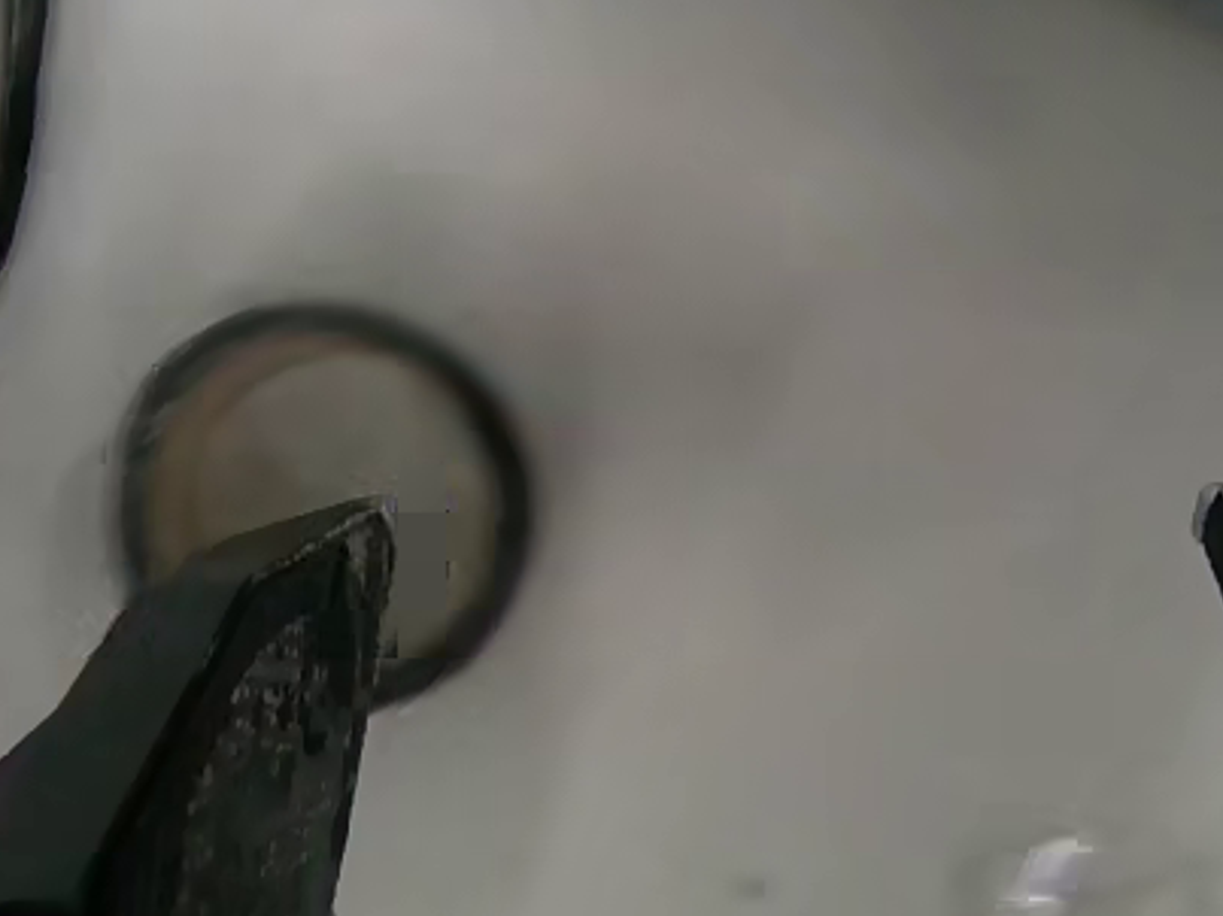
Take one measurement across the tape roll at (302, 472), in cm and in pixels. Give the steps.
Actual span ≈ 4.6 cm
Edges: (138, 398), (522, 571)
Apparent span = √((522 - 138)² + (571 - 398)²) = 421 px
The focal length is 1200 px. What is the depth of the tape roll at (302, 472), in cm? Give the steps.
Depth = focal length · actual span / apparent span = 1200 · 4.6 / 421 = 13.1 cm
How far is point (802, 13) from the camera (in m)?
0.131
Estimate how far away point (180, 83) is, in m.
0.132
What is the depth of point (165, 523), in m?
0.128
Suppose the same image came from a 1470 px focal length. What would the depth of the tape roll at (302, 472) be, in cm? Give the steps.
Depth = focal length · actual span / apparent span = 1470 · 4.6 / 421 = 16.1 cm
